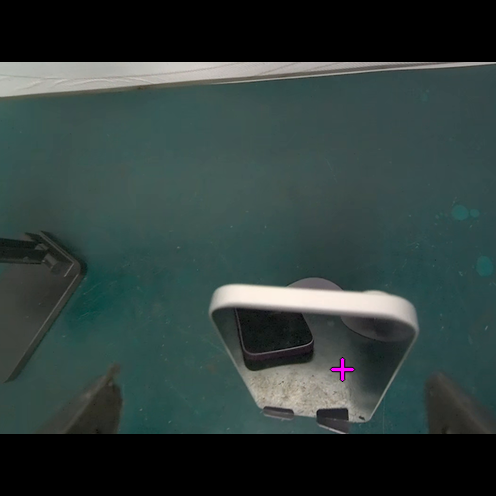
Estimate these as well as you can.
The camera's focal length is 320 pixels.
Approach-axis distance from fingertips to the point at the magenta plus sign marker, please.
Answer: about 2.9 centimeters
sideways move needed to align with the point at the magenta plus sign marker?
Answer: right 3.1 centimeters
